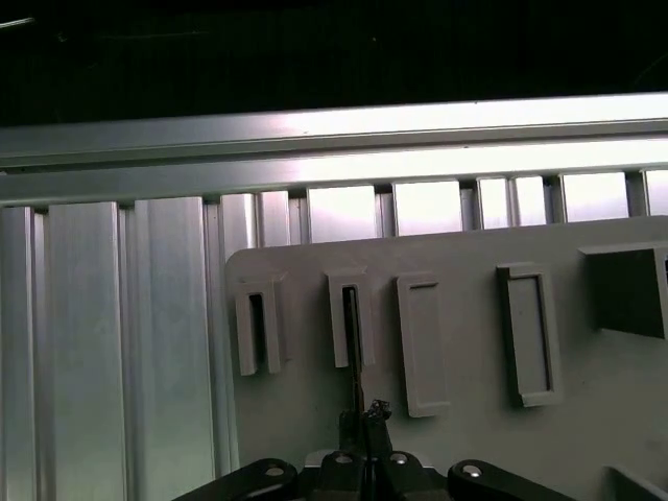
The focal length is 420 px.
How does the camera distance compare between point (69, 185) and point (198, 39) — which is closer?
point (69, 185)

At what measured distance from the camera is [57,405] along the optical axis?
7.21 inches

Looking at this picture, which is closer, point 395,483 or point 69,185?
point 395,483

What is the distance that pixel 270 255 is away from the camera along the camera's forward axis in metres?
0.183

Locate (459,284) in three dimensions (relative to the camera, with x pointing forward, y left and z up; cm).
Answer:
(18.3, -5.6, -1.2)

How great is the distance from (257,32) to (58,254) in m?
0.926

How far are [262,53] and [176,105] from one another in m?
0.229

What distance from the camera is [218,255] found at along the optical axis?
189 mm

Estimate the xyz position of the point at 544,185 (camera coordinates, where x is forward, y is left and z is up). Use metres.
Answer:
(0.195, -0.100, 0.034)

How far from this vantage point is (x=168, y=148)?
0.622 feet

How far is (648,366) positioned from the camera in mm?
183

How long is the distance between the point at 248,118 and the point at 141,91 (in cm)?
89.5

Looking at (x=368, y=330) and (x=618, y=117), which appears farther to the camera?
(x=618, y=117)

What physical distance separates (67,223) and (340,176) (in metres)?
0.127

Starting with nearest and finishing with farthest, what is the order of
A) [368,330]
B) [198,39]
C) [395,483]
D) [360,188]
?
[395,483] → [368,330] → [360,188] → [198,39]

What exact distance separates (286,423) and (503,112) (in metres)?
0.174

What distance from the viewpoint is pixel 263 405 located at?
0.181 meters

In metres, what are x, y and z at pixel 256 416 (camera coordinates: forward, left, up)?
(0.180, 0.033, -0.070)

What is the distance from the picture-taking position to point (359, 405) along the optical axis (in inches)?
6.52

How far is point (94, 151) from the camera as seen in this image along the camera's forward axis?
0.618 ft

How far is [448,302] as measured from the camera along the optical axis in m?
0.182

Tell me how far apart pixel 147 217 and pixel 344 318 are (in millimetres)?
101

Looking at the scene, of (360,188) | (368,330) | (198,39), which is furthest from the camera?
(198,39)
